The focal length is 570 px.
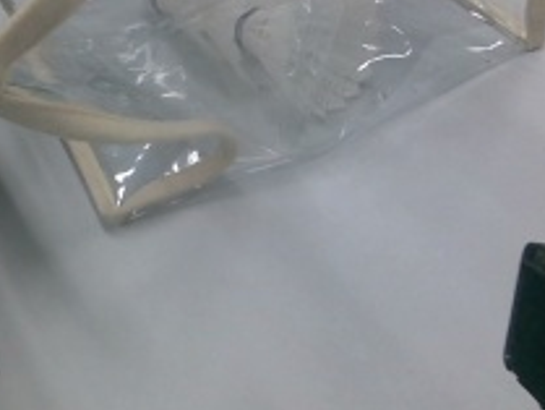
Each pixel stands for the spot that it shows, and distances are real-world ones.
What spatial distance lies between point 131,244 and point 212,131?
0.220 feet

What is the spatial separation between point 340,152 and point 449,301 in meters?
0.090

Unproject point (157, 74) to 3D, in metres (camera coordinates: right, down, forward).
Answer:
(-0.068, -0.077, 0.330)

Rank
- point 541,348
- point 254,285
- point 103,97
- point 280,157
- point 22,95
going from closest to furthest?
point 541,348, point 22,95, point 254,285, point 280,157, point 103,97

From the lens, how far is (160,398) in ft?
0.699

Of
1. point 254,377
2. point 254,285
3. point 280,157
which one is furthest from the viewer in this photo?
point 280,157

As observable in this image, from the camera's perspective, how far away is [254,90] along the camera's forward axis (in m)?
0.316

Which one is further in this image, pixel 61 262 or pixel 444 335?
pixel 61 262

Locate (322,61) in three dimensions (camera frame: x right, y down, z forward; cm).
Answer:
(2.6, -8.0, 32.6)

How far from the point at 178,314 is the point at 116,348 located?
1.16 inches

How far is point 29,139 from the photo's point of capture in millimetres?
305

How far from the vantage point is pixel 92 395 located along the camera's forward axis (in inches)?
8.45

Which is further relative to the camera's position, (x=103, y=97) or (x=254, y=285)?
(x=103, y=97)

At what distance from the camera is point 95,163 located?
27.9cm

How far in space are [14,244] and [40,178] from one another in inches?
1.62

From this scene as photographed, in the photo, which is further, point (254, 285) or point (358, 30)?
point (358, 30)

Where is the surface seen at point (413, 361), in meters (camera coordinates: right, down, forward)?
(0.052, 0.059, 0.218)

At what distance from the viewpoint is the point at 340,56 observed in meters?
0.326

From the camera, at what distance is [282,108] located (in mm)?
305

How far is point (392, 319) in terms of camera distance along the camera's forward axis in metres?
0.229

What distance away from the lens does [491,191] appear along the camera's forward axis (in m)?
0.265

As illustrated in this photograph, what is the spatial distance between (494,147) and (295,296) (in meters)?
0.121

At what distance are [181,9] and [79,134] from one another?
22.6 cm
